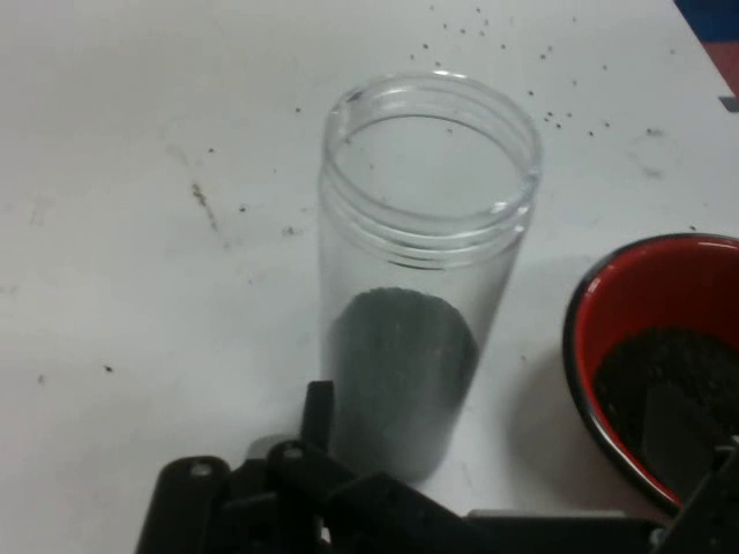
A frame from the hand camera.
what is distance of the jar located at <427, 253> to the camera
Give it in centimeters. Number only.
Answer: 18.7
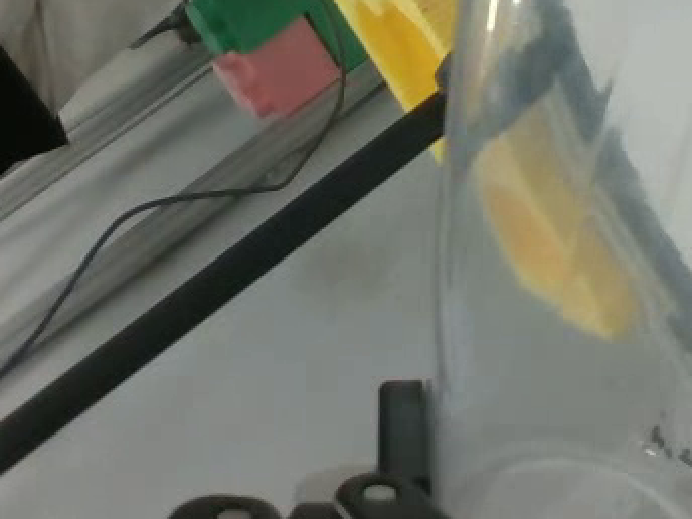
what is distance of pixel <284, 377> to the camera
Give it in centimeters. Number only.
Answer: 153.3
